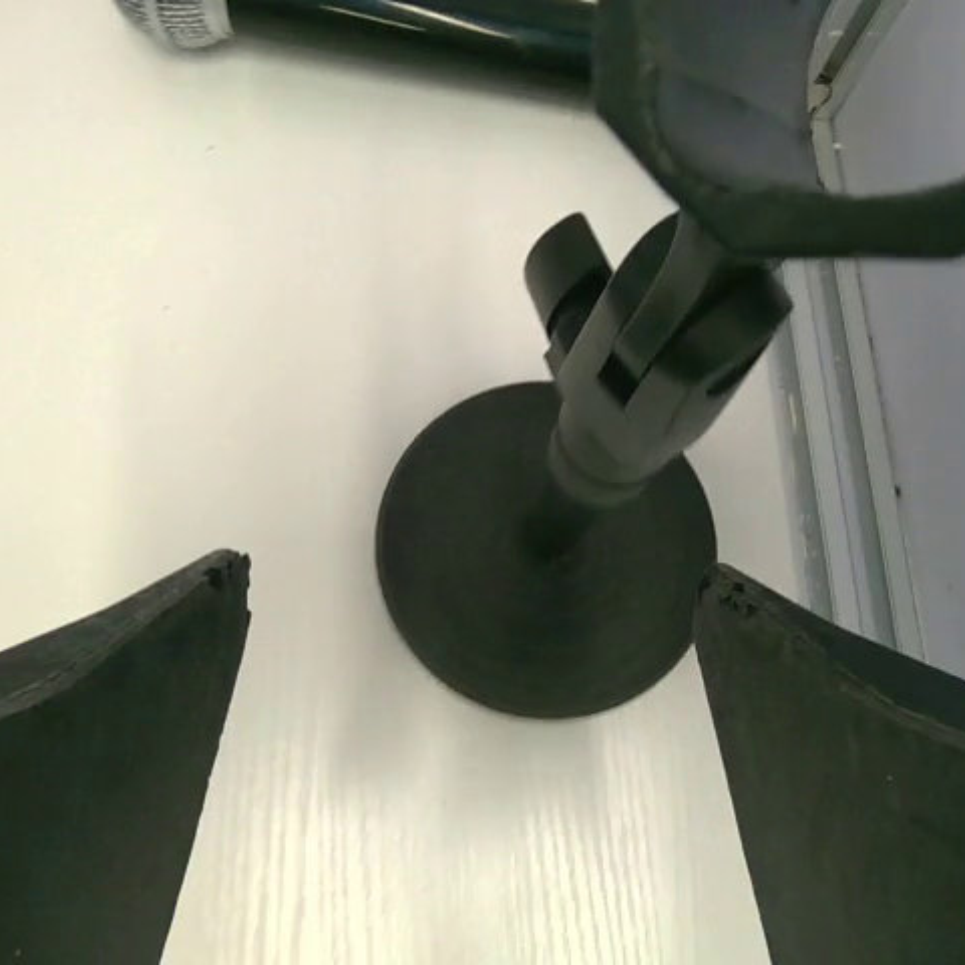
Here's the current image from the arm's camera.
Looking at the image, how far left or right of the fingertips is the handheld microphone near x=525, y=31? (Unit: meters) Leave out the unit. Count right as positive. +0.019
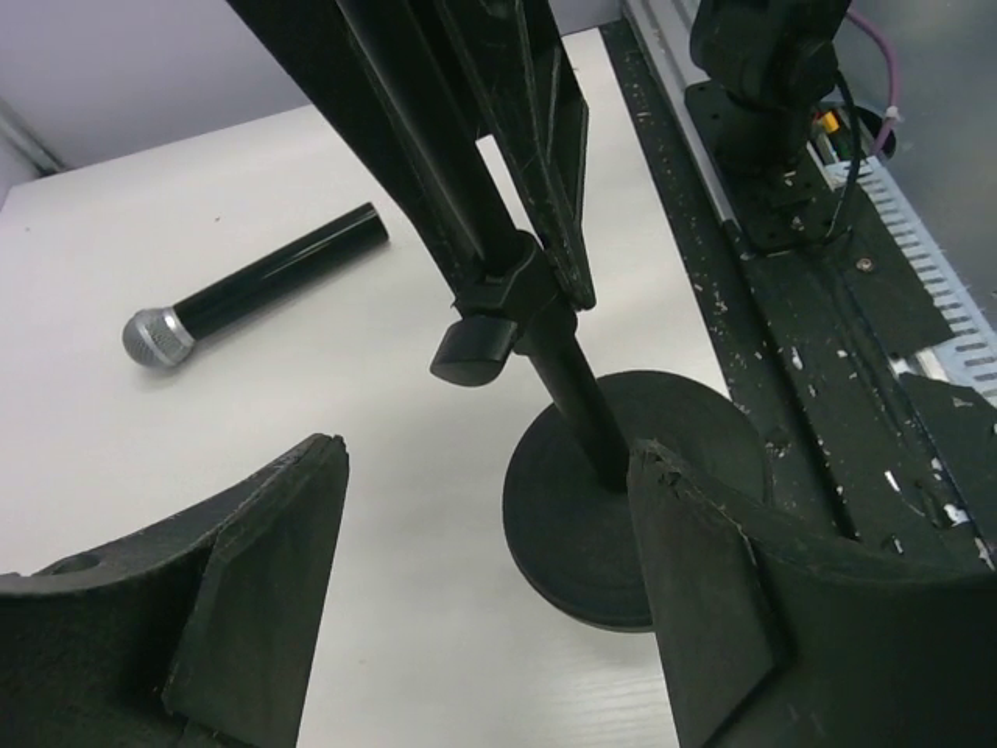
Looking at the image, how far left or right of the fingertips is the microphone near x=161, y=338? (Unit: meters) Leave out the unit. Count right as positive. -0.263
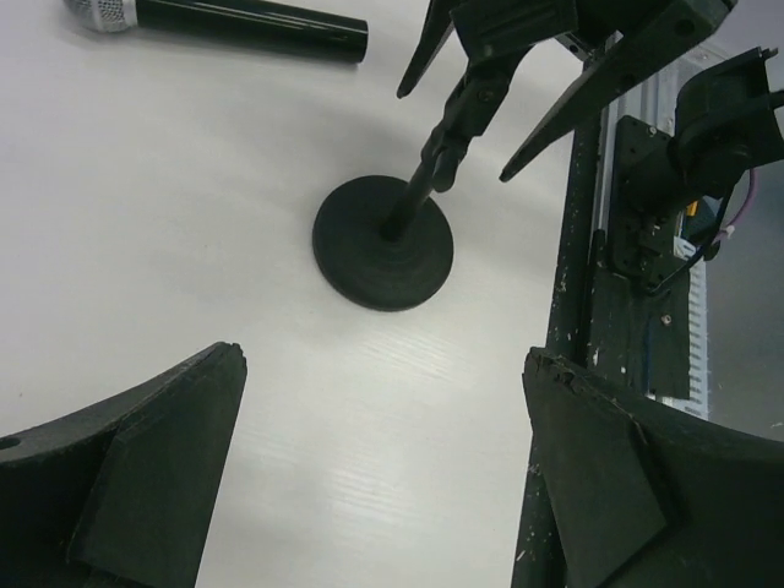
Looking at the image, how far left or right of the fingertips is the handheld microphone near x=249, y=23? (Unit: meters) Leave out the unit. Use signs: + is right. -0.111
